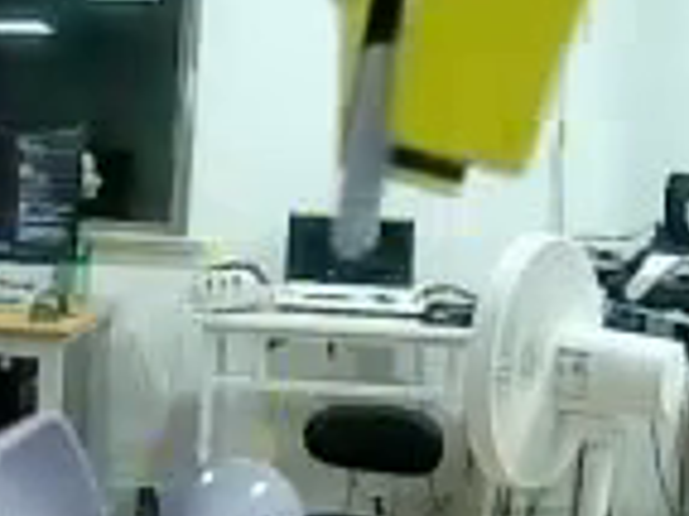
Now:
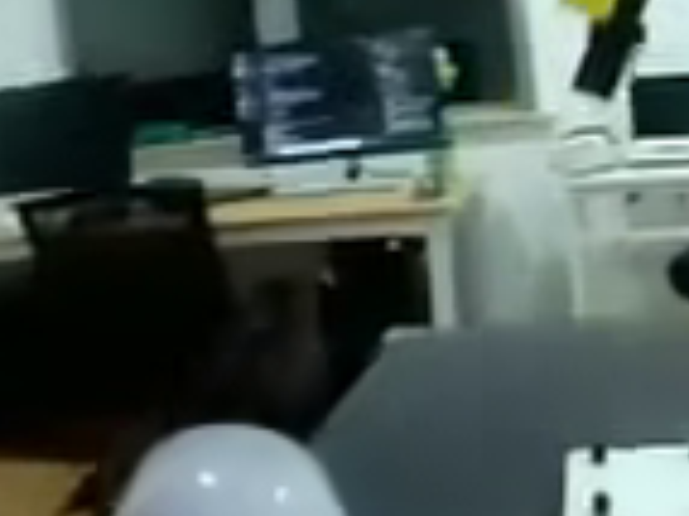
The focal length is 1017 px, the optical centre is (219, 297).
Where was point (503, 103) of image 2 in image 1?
[150, 223]
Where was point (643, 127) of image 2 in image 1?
[298, 269]
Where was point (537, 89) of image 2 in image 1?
[189, 213]
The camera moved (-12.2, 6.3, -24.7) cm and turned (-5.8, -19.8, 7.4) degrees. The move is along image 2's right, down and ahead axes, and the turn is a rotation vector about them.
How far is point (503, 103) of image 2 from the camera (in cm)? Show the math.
Same point in image 1: (150, 223)
Lens distortion: too large to triangulate
Depth ≈ 313.5 cm
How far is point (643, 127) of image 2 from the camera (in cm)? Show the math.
Same point in image 1: (298, 269)
Lens distortion: too large to triangulate
Depth ≈ 264.3 cm
